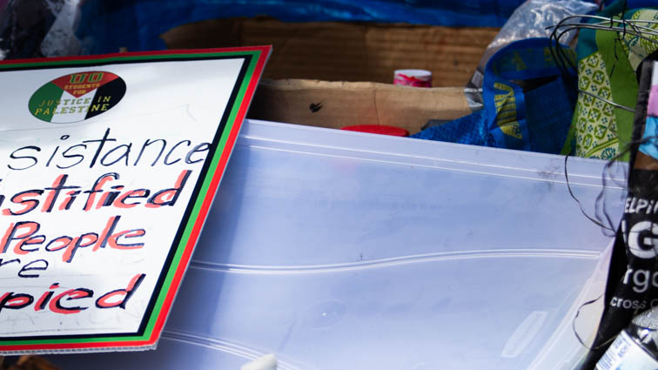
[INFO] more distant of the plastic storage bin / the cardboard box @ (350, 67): cardboard box
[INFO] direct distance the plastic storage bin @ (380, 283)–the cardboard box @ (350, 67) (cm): 61
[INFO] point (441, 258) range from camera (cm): 171
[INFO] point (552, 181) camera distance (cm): 171
